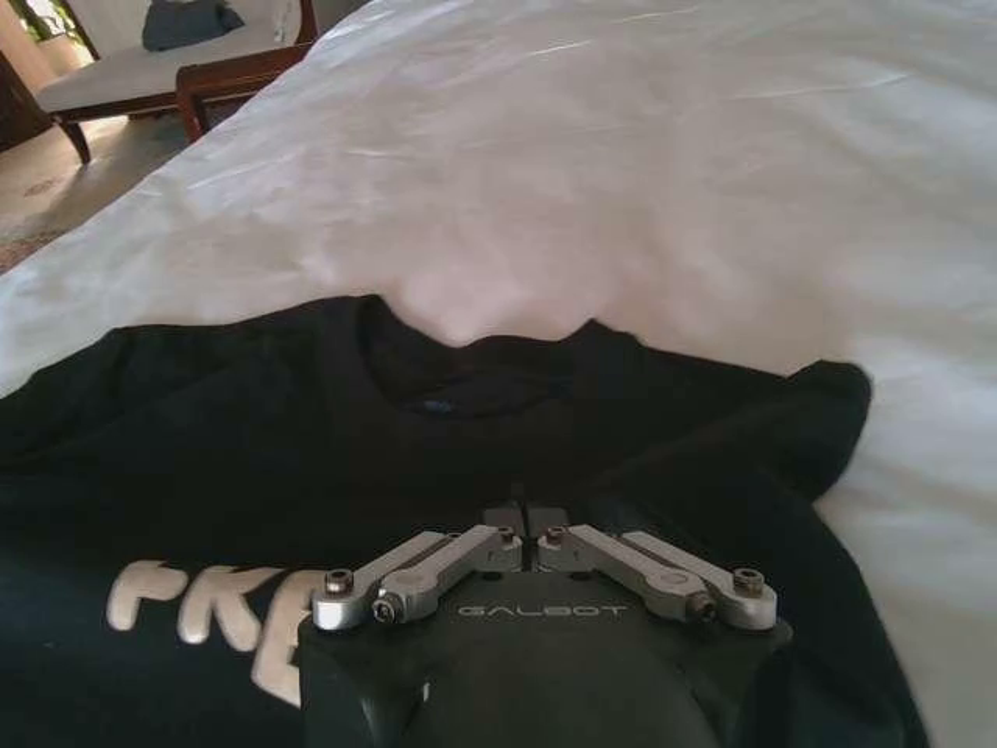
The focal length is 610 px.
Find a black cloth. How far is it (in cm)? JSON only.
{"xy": [309, 435], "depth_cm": 34.7}
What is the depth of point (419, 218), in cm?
49.6
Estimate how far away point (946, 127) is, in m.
0.421
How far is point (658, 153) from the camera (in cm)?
49.3
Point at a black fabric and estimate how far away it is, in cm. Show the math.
Location: (175, 24)
Endpoints: (144, 25), (242, 25)
Apparent size = 242 - 144 = 98 px
Actual size ~ 47.4 cm
Distance = focal length * actual size / apparent size = 610 * 47.4 / 98 = 295.0 cm
